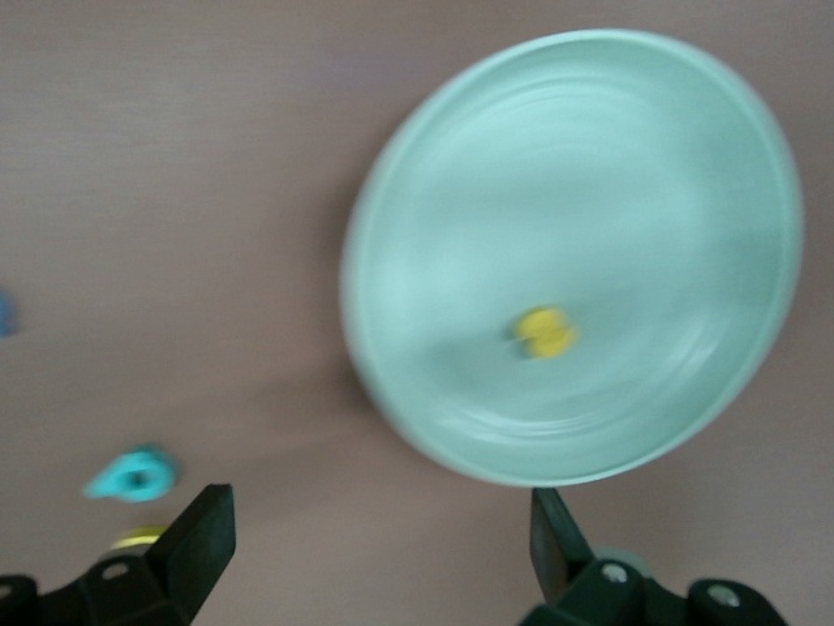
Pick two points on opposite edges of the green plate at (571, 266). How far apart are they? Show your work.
Physical size ≈ 19.7 cm
Edges: (572, 33), (572, 483)
Apparent size = 483 - 33 = 450 px
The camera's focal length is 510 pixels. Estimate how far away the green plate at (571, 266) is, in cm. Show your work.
Depth = focal length · physical size / apparent size = 510 · 19.7 / 450 = 22.3 cm
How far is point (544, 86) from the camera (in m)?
0.203
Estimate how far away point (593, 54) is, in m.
0.195
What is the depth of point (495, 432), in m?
0.251
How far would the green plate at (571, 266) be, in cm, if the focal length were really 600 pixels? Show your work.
Depth = focal length · physical size / apparent size = 600 · 19.7 / 450 = 26.3 cm
